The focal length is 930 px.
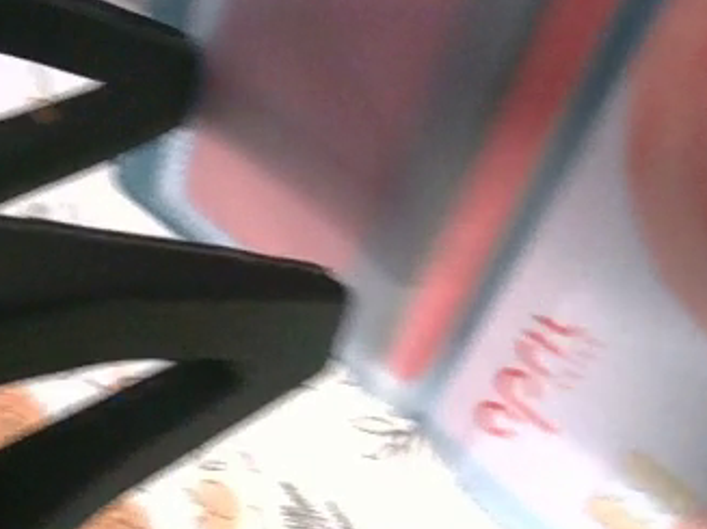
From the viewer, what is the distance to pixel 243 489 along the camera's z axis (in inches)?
7.03

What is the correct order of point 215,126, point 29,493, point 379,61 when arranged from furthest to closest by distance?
point 215,126 > point 379,61 > point 29,493

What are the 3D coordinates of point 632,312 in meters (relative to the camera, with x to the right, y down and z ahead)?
(0.030, 0.006, 0.111)

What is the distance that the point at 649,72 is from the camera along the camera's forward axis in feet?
0.35

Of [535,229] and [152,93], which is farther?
[152,93]

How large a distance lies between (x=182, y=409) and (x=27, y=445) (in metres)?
0.02

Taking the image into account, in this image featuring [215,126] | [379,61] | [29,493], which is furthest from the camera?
[215,126]

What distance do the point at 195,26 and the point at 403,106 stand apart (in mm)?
48

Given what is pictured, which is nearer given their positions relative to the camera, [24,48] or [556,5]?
[556,5]

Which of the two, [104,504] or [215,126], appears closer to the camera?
[104,504]

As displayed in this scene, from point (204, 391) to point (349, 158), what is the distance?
42 mm

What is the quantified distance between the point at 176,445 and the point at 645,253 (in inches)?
2.23

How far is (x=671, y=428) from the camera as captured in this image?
111 millimetres

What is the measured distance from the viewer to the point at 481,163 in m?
0.12

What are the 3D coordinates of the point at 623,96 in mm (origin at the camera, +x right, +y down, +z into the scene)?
(27, -17, 107)

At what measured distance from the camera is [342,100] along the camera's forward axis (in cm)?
13.4

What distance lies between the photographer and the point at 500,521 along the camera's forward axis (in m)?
0.13

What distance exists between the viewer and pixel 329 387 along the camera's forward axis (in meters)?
0.16

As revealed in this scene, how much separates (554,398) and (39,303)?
6.5cm

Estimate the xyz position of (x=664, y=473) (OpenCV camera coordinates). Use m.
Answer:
(0.035, 0.024, 0.113)

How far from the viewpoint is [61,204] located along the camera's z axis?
0.19 metres

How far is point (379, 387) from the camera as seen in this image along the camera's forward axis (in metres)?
0.15
